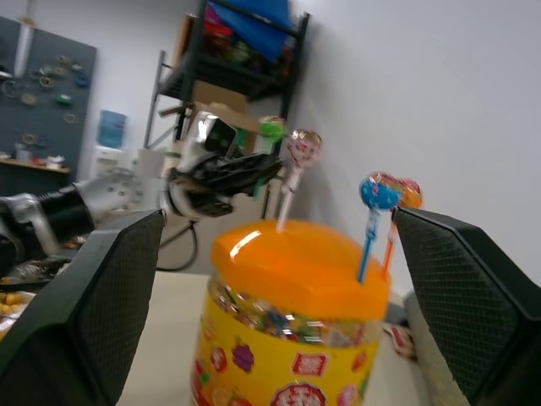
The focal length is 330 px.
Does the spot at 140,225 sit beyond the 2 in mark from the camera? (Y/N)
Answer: Y
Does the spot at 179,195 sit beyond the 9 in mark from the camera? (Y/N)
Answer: Y
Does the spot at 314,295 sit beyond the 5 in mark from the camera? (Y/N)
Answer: Y
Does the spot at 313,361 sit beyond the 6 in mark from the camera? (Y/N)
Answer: Y
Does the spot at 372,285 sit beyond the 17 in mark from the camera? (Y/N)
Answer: N
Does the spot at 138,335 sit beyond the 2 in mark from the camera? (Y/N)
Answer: Y
